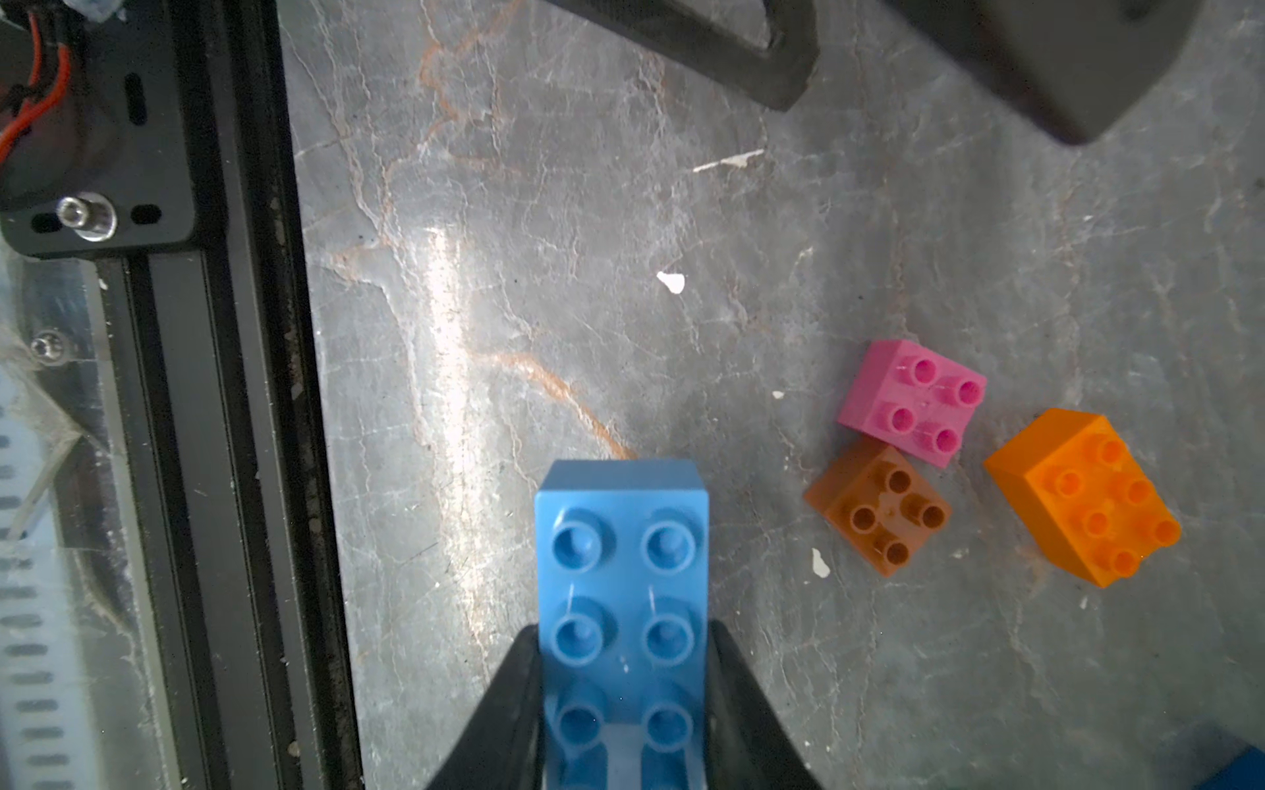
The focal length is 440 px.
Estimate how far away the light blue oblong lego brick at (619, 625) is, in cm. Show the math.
Real size ≈ 3.0 cm
Edge pixels: (538, 625), (707, 625)
Apparent size = 707 - 538 = 169 px
Distance = focal length * real size / apparent size = 440 * 3.0 / 169 = 7.8 cm
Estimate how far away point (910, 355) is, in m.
0.146
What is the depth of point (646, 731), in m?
0.076
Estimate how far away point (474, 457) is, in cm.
17.0
